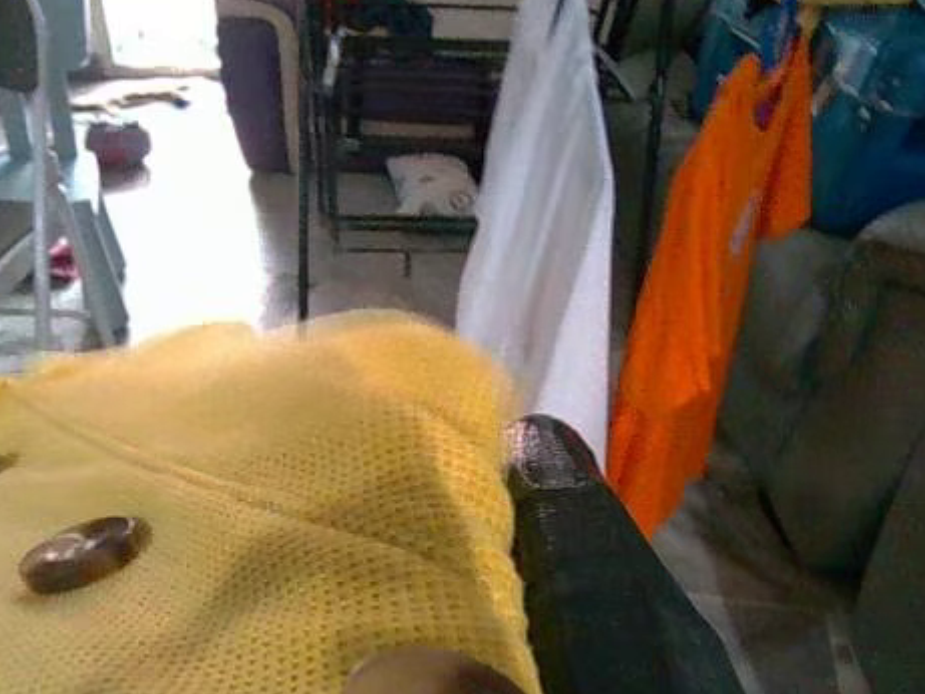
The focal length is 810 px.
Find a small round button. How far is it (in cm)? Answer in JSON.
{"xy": [99, 546], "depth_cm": 7.9}
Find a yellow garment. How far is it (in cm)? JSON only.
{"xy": [312, 480], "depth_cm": 7.4}
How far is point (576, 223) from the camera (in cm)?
71.7
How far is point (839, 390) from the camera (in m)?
1.001
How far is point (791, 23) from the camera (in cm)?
72.0
